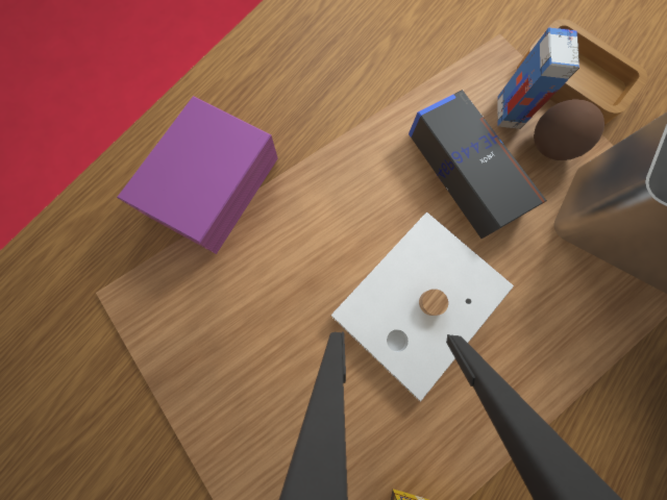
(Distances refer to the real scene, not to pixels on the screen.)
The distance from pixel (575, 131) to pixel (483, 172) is 3 inches.
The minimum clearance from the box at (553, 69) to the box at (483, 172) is 1 inch.
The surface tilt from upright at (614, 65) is 0 deg.
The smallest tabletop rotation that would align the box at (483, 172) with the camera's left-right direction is 60 deg.
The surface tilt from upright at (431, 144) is 0 deg.
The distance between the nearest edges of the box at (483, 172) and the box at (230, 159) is 4 inches.
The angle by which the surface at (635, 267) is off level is 90 deg.
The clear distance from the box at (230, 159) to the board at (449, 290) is 4 inches.
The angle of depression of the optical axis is 76 deg.
